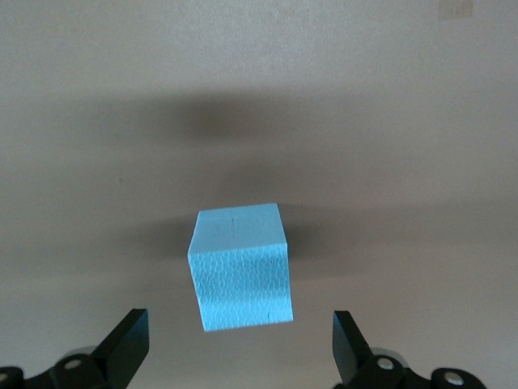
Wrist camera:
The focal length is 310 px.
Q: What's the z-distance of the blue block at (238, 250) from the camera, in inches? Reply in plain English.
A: In this image, the depth of the blue block at (238, 250) is roughly 7 in.
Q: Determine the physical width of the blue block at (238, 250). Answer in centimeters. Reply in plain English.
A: The blue block at (238, 250) is approximately 6 cm in width.
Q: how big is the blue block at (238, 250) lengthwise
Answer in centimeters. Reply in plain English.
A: The longest measurement of the blue block at (238, 250) is around 8 cm.
